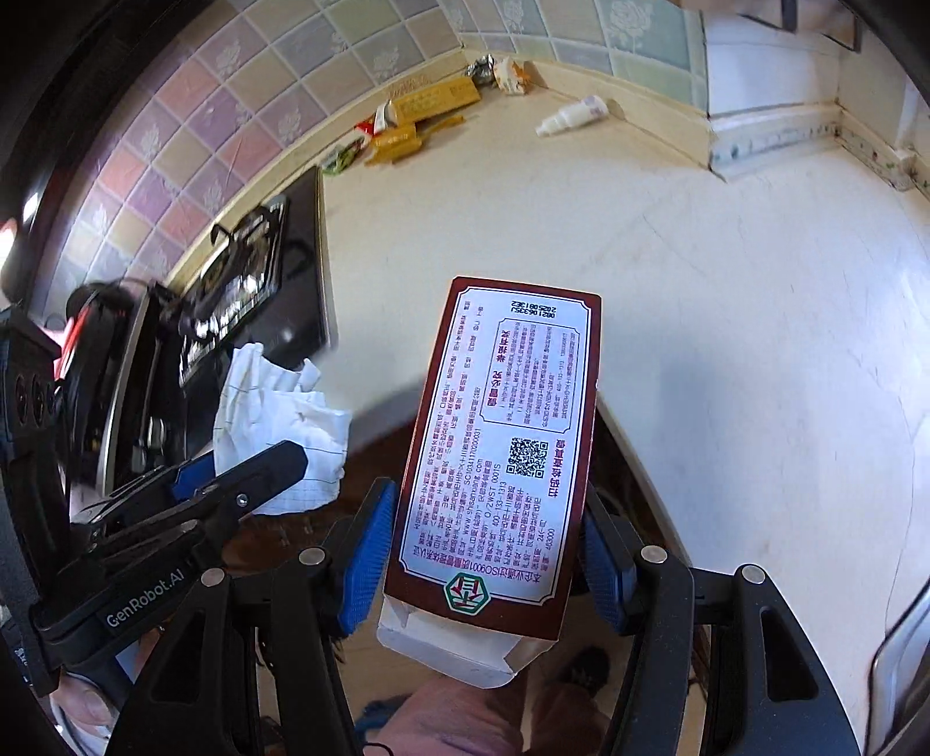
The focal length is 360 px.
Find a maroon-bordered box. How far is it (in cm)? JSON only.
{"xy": [500, 448], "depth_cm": 9.5}
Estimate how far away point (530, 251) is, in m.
0.21
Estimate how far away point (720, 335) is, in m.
0.15
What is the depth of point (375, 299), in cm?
24.1
